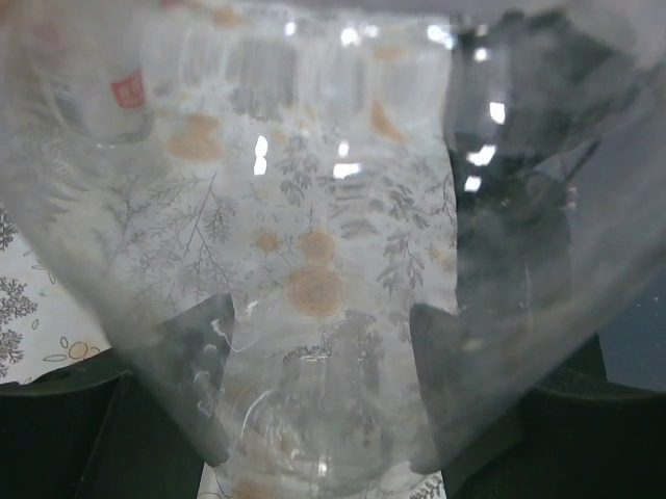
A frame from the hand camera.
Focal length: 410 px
Of pixel (x=615, y=451) and pixel (x=628, y=309), the shallower in depth is pixel (x=615, y=451).
The estimated distance from pixel (x=128, y=468) to pixel (x=85, y=461) is 17 millimetres.
The camera is separated from pixel (x=85, y=461) by 67 millimetres.
The scene depth at pixel (x=49, y=252) is 248 millimetres.
